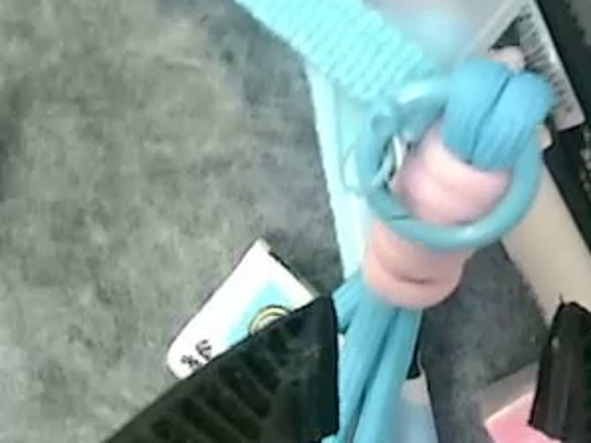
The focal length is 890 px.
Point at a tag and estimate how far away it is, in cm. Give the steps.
Position in the image: (262, 289)
Opposite edges: (177, 376), (285, 268)
Size in the image = sqrt((285 - 177)^2 + (376 - 268)^2) = 153 px
Actual size: about 2.7 cm
Distance = focal length * actual size / size in the image = 890 * 2.7 / 153 = 15.7 cm
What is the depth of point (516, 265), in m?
0.15
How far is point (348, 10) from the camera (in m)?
0.13
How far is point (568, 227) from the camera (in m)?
0.15
